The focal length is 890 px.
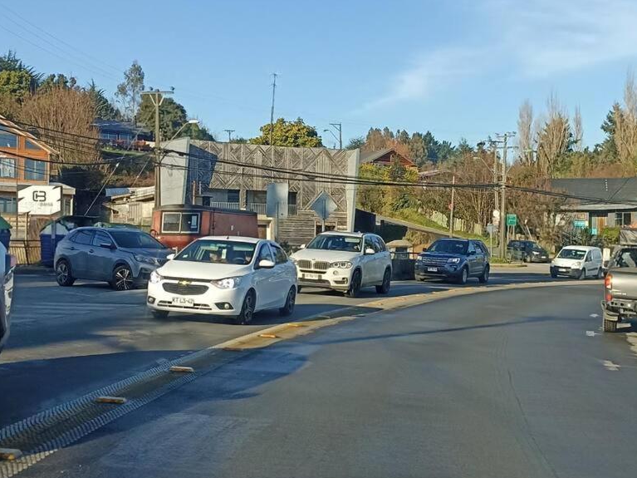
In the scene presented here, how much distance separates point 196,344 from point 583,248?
36.9 metres

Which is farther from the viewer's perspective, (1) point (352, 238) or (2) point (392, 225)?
(2) point (392, 225)

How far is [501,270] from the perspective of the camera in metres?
51.7

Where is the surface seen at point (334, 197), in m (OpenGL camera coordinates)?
(1.18, 3.10, -66.34)

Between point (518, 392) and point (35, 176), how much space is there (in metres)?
58.7

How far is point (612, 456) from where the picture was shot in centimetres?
710

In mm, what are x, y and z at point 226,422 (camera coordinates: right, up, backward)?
(-809, -1612, -7859)

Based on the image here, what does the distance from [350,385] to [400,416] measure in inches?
68.9

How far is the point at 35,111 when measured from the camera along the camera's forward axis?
234ft

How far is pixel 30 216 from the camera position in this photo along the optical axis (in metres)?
44.2

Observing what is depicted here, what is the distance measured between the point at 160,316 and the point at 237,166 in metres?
49.4

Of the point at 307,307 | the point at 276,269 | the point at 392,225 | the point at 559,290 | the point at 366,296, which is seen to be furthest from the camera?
the point at 392,225

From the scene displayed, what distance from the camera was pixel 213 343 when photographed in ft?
43.3

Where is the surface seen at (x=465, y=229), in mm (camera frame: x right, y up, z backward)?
(13062, 811, -78738)

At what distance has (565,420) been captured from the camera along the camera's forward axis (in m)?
8.62

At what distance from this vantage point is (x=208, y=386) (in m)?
9.63

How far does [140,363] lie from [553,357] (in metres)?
6.28

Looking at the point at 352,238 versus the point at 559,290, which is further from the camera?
the point at 559,290

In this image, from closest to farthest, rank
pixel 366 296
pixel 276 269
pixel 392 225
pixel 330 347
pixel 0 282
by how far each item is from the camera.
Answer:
1. pixel 0 282
2. pixel 330 347
3. pixel 276 269
4. pixel 366 296
5. pixel 392 225

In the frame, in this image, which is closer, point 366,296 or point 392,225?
point 366,296

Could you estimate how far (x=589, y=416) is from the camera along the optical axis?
8873 mm

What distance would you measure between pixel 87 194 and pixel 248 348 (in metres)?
61.3

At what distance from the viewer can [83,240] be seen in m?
23.6
